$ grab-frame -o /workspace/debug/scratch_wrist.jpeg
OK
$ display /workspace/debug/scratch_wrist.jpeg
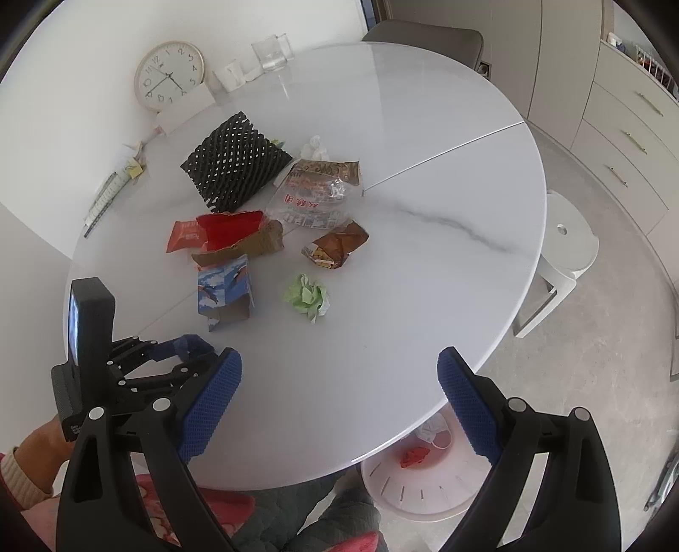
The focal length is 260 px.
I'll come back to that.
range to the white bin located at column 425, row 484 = 401 millimeters.
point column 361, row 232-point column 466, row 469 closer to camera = Point column 361, row 232.
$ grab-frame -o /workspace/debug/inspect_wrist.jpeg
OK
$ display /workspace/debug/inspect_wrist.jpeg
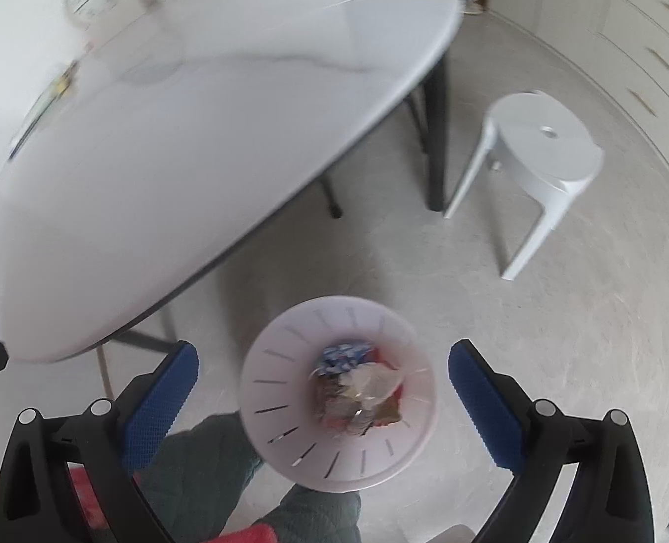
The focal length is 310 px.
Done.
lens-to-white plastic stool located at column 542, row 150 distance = 479 millimeters.
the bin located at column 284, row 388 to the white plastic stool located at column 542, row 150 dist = 658 millimeters.
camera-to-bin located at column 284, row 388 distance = 453 millimeters.
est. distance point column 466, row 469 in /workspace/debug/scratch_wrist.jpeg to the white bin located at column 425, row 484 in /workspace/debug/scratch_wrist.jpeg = 94 millimeters.
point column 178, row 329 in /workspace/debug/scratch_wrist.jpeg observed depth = 277 millimeters.
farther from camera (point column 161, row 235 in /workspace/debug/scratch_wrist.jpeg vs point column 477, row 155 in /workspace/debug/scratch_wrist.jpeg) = Point column 161, row 235 in /workspace/debug/scratch_wrist.jpeg.
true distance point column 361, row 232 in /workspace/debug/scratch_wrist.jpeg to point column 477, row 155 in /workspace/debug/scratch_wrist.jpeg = 205 millimeters.
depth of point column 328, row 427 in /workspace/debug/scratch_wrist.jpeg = 198 millimeters.
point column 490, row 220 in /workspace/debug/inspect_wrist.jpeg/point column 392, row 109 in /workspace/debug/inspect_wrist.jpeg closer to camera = Point column 392, row 109 in /workspace/debug/inspect_wrist.jpeg.
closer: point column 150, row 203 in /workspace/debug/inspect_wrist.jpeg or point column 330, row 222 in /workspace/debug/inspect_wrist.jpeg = Point column 150, row 203 in /workspace/debug/inspect_wrist.jpeg.
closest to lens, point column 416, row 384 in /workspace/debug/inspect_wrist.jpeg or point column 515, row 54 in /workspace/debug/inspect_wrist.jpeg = Point column 416, row 384 in /workspace/debug/inspect_wrist.jpeg.
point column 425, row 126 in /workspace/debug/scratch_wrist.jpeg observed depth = 329 millimeters.
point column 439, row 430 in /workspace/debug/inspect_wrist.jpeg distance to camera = 734 millimeters.
